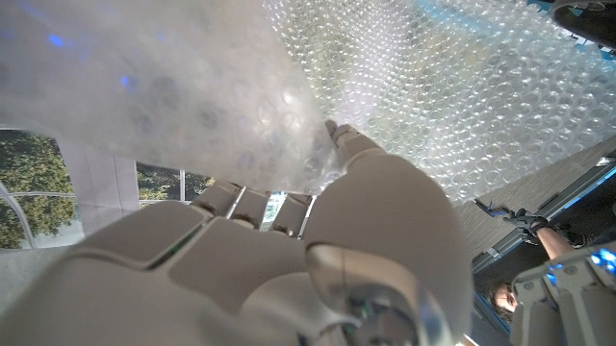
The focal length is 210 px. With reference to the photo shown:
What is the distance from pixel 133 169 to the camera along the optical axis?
0.602 m

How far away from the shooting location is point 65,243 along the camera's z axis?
65.6cm

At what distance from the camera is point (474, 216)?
175.0 cm

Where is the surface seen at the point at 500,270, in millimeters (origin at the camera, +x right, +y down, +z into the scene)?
(1402, 624, 1598)

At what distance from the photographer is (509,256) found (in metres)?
1.556

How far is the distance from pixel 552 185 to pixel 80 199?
232.7cm

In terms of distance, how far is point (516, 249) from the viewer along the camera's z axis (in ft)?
4.997

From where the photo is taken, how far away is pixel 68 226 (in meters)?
0.633

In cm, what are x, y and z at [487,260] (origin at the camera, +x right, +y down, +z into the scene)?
(136.4, 58.2, 166.6)

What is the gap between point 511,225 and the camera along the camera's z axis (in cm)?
154.3

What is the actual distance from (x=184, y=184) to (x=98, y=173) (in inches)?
8.03

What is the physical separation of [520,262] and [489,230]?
253mm

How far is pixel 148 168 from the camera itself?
612 millimetres

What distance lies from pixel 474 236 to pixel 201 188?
6.647ft

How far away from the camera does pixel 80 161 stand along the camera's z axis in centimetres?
55.7

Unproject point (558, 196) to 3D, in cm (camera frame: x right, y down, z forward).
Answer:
(153.5, 9.5, 133.4)
